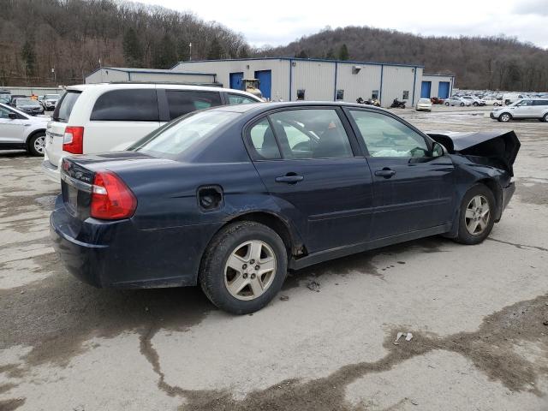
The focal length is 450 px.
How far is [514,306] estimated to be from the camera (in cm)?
365

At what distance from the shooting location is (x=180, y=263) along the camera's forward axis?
3.16m

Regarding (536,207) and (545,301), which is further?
(536,207)

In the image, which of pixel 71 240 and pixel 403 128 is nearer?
pixel 71 240

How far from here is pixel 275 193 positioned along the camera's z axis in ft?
11.4

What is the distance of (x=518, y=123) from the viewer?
3106 centimetres

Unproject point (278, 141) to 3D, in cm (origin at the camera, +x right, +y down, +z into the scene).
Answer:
(4, -52, 370)

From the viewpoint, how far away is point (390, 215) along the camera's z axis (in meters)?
4.22

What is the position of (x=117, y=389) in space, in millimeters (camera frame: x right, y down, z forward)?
(-901, 1059, 2600)

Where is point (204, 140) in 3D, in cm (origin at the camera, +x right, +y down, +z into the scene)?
(-54, -50, 347)

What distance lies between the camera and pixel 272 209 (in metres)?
3.44

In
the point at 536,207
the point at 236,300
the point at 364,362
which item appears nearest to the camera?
the point at 364,362

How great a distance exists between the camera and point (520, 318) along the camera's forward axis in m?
3.46

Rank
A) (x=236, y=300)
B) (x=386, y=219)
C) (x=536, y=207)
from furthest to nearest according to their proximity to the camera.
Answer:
1. (x=536, y=207)
2. (x=386, y=219)
3. (x=236, y=300)

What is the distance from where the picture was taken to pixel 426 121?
3238 cm

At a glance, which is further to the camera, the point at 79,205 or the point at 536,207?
the point at 536,207

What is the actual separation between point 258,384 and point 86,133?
4810mm

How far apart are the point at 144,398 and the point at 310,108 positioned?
8.81ft

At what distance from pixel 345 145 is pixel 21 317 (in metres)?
2.99

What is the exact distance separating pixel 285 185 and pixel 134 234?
1.22 metres

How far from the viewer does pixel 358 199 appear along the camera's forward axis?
3969mm

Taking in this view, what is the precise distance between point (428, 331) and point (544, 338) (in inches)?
31.5

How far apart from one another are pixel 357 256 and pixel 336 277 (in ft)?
2.14
